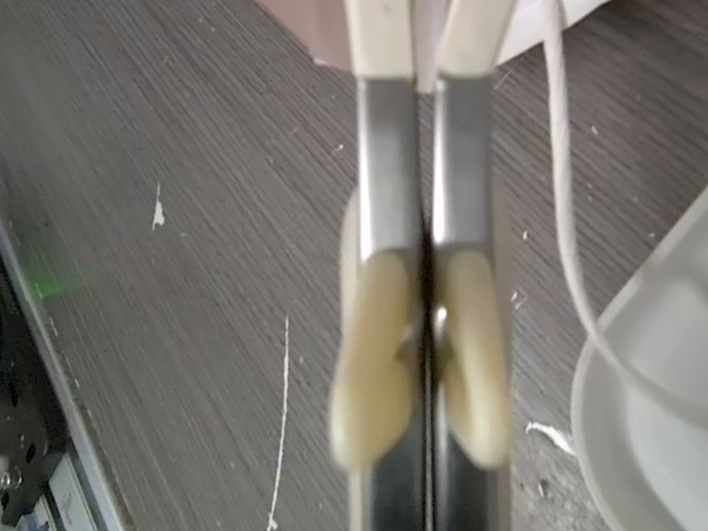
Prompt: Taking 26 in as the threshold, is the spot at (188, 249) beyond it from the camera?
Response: no

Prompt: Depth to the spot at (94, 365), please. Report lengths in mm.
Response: 319

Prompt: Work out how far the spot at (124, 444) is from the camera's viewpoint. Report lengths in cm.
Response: 29.7

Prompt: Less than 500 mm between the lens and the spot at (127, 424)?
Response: yes

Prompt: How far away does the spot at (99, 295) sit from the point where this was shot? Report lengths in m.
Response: 0.320

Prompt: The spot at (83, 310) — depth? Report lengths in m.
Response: 0.329

